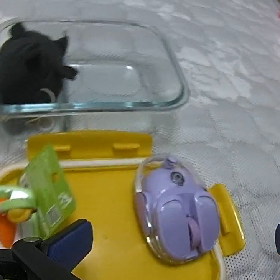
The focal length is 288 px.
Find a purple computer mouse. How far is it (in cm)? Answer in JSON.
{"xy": [179, 206], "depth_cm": 20.8}
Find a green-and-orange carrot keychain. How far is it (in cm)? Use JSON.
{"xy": [29, 203], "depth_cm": 14.5}
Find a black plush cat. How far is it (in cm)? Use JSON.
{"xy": [31, 68], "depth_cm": 20.6}
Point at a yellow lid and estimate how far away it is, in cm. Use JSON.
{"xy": [106, 199], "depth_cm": 22.8}
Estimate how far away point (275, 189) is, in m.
0.311
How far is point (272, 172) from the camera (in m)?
0.327
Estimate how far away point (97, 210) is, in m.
0.220
